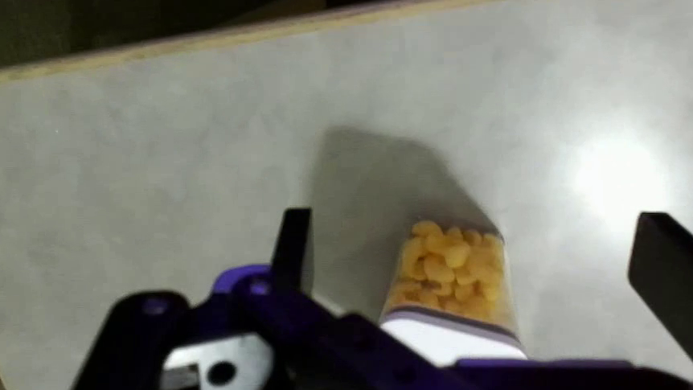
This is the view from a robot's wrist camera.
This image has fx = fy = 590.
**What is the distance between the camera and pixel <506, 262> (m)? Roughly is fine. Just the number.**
0.49

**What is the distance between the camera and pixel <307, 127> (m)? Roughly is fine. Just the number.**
0.51

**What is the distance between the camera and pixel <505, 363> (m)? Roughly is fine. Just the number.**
0.10

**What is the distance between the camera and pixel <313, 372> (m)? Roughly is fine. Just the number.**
0.09

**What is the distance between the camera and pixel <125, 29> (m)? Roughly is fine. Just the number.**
1.39

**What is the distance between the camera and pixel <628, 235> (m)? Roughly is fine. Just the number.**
0.49

